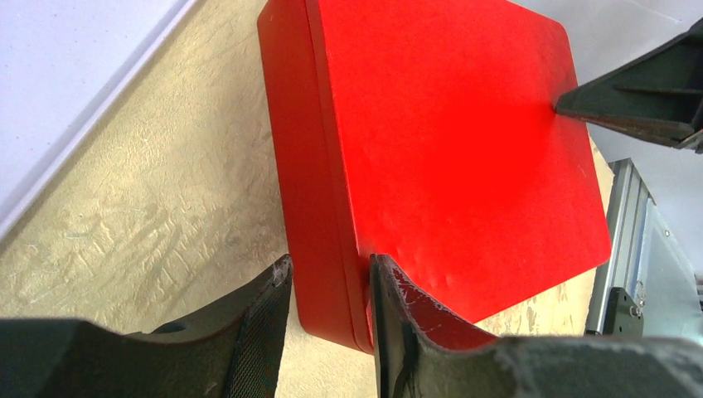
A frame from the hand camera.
How far is the spot at x=283, y=152 away from the spot at x=128, y=211? Measure in centimetres. Use a full sentence.

The Euclidean distance from the spot at x=283, y=152 to the spot at x=128, y=211 measures 7.8 centimeters.

How much distance separates the camera from the spot at x=608, y=209? Measure in centimetres. Use a full sentence.

The distance between the lens and the spot at x=608, y=209 is 47.6 centimeters.

how far away is the spot at x=112, y=184 from the camera in this shot
Measure in centimetres. Use a full sentence.

The spot at x=112, y=184 has a depth from the camera of 15.8 centimeters.

Pick the nearer of the spot at x=283, y=152 and the spot at x=354, y=180. Use a full sentence.

In the depth comparison of the spot at x=283, y=152 and the spot at x=354, y=180, the closer one is the spot at x=354, y=180.

How far back from the lens is the spot at x=128, y=211? Measure in centimetres. Use a full sentence.

The camera sees the spot at x=128, y=211 at a depth of 16.0 centimeters.

